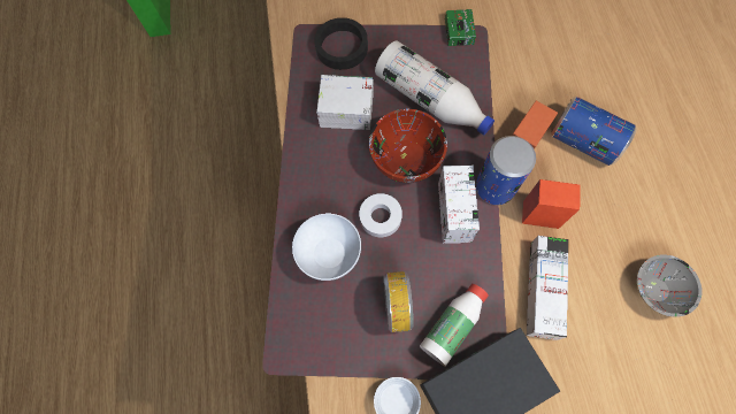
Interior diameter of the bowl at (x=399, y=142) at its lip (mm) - 116 millimeters
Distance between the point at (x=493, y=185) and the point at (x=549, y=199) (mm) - 81 millimeters
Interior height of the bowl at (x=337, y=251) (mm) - 41 millimeters
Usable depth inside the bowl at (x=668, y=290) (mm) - 36 millimeters
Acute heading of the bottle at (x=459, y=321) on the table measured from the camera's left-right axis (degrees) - 52°
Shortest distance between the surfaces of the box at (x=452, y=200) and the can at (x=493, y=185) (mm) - 15 millimeters
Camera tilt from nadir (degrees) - 20°
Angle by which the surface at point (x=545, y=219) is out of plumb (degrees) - 0°
